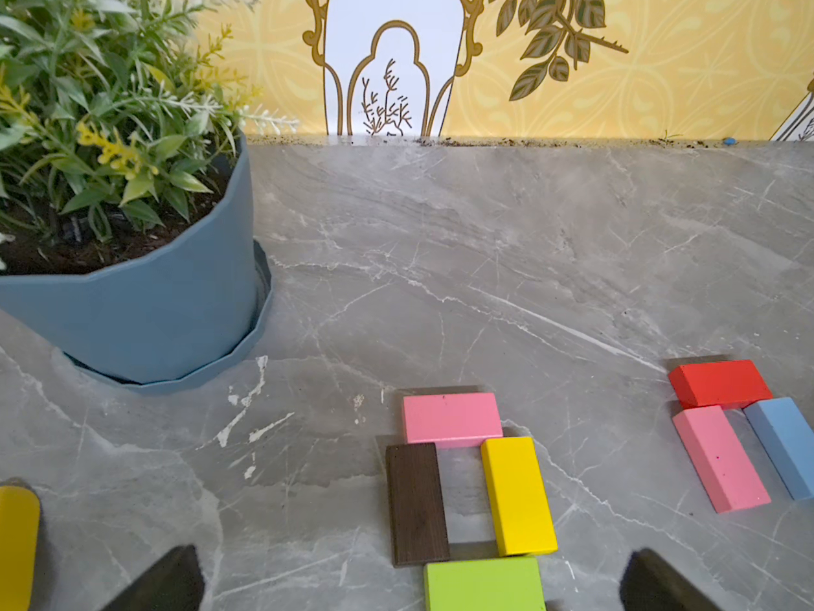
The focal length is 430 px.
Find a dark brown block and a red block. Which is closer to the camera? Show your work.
Dark brown block: at (415, 493), depth ≈ 24.3 cm
Red block: at (730, 385), depth ≈ 30.6 cm
Comparison: 24.3 < 30.6
Closer: dark brown block
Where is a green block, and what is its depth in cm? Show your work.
Location: (484, 595)
Endpoints: (428, 600), (542, 591)
Span in the image = √((542 - 428)² + (600 - 591)²) = 114 px
True span ≈ 5.9 cm
Distance = focal length × true span / span in the image = 430 × 5.9 / 114 = 22.3 cm
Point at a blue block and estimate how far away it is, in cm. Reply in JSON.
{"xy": [808, 472], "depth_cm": 27.4}
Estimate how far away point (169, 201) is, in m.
0.184
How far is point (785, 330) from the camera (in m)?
0.358
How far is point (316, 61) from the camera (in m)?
0.394
